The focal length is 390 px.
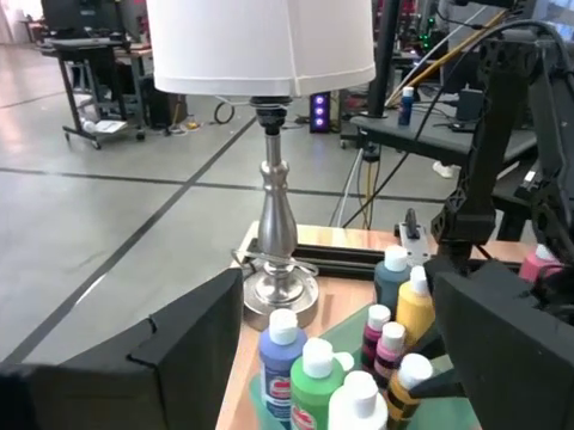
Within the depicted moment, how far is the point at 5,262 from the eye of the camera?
7.208ft

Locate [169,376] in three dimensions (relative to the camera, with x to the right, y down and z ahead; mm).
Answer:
(-19, 26, 63)

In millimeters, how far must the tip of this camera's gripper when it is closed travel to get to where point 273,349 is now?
291

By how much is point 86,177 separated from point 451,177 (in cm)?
304.6

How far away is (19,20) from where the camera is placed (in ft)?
17.871

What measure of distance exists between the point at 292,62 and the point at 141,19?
3.788m

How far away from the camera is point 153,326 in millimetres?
73

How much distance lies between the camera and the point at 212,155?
362.7cm

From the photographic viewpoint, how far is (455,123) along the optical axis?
1.064 metres

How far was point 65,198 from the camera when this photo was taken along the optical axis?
286.8 centimetres

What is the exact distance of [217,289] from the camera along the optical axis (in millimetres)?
92

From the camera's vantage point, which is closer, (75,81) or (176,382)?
(176,382)

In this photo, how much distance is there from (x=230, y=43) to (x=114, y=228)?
7.891 ft

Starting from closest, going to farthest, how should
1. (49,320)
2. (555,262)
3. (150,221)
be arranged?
(555,262) → (49,320) → (150,221)

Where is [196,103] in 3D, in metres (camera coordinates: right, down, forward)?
(-1.206, -1.499, 5.260)

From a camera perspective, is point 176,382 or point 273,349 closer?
point 176,382

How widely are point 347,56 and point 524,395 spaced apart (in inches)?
14.43

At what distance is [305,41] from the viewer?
34.9 centimetres

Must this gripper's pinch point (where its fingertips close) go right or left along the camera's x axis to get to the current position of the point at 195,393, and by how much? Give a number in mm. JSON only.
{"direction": "left", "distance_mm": 32}

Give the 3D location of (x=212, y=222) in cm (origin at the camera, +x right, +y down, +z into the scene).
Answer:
(-48.9, 5.2, 257.9)

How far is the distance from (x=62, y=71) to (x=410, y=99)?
360.5 centimetres

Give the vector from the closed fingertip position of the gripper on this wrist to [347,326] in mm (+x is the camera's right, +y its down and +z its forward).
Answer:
(66, 131, 409)

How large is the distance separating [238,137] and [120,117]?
1239 millimetres

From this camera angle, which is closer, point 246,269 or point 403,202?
point 246,269

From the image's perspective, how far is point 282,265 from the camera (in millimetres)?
589

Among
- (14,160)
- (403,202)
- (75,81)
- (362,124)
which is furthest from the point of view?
(75,81)

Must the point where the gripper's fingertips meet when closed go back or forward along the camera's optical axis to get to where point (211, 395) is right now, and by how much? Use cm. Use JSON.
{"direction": "back", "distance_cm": 2.6}
